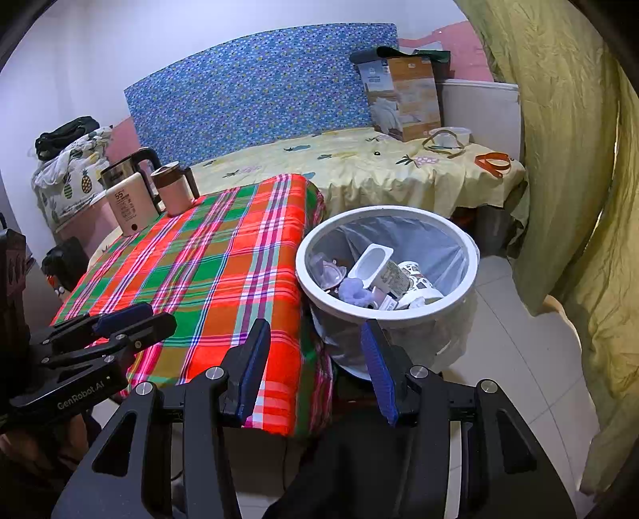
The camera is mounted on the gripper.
Quick one: depth of the lilac crumpled wad at (x=354, y=290) (centimetres)?
Answer:
26.9
Along the viewing direction, how far away is the white plastic tub at (x=370, y=260) (centimetres)?
Answer:
32.3
Is the white-rimmed trash bin at (x=473, y=256) nearer to the camera than pixel (x=221, y=149), or the other way round?
Answer:
white-rimmed trash bin at (x=473, y=256)
From the camera, how far is pixel (x=248, y=310) (centimetres)?
Answer:
26.6
Who's farther from the camera here, pixel (x=171, y=254) or the printed paper cup at (x=417, y=280)?
Answer:
pixel (x=171, y=254)
distance camera pixel (x=319, y=333)
(in centimetres)
Answer:
30.4
